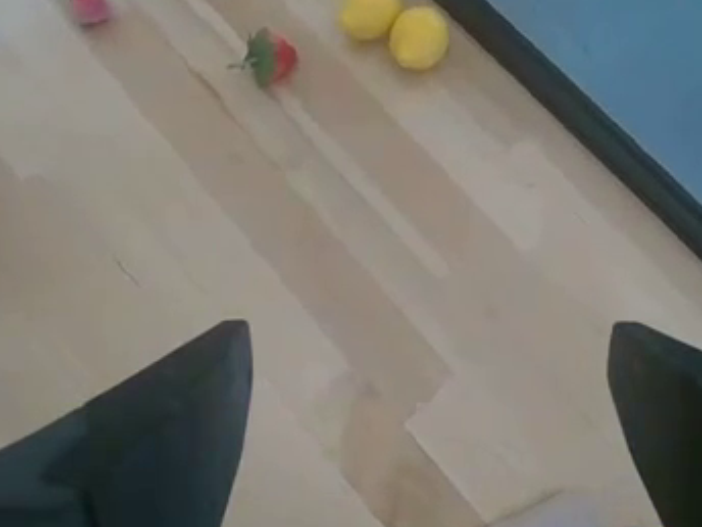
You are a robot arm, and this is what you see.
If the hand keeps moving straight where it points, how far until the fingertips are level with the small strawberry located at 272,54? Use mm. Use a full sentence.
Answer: The small strawberry located at 272,54 lies ahead of the gripper tips, along the gripper axis, by 400 mm.
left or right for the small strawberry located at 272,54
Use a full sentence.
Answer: Relative to the end effector, the small strawberry located at 272,54 falls on the left.
